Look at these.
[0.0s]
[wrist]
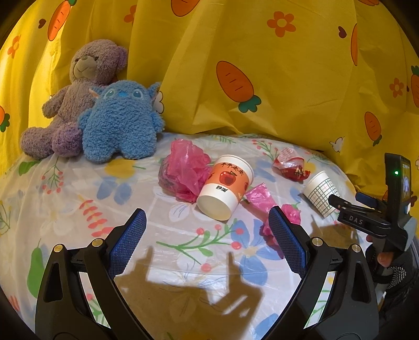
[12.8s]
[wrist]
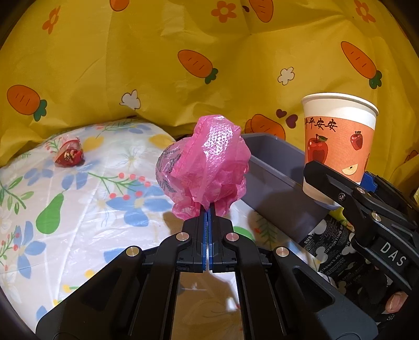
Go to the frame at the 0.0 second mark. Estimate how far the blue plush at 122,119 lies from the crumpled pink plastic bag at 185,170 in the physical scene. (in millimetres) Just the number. 179
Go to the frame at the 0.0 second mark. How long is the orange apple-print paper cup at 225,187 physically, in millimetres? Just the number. 100
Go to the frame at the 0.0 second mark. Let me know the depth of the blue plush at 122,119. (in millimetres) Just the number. 272
